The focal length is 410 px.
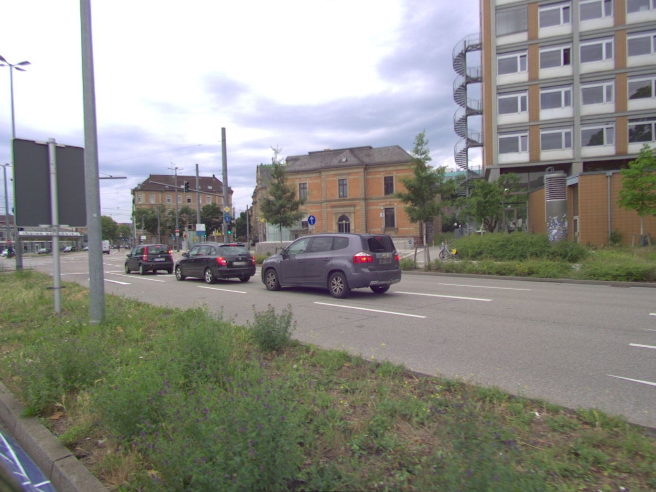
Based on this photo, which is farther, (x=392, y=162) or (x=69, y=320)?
(x=392, y=162)

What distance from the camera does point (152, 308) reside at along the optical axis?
8.98 m

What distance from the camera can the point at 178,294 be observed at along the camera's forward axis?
12.1m

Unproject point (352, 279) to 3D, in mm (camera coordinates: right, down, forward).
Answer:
(591, 772, 9739)

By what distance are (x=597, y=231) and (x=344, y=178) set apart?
111 feet

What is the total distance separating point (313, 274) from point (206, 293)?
11.9 ft

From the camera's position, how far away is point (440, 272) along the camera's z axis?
18412mm

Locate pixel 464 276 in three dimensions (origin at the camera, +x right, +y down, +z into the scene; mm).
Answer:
(5618, 1216, 16747)

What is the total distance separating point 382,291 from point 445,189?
29.2 ft

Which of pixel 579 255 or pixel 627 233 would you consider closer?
pixel 579 255

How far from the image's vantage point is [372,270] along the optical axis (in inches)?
384

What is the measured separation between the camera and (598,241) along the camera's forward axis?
25.3 metres

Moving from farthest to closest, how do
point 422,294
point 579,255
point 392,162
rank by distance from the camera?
point 392,162 → point 579,255 → point 422,294

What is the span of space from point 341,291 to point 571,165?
3498 cm

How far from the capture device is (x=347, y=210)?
54751 millimetres

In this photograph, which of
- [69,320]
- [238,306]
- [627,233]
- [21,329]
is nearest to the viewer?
[21,329]

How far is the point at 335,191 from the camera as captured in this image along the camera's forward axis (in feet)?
182

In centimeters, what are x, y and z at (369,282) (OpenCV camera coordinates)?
(98, 83, 964)

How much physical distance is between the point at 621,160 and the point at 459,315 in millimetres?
36305

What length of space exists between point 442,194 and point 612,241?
46.5ft

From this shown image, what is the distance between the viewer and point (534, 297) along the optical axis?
10.6m

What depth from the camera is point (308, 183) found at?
57.6m

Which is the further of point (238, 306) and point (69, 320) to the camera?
point (238, 306)
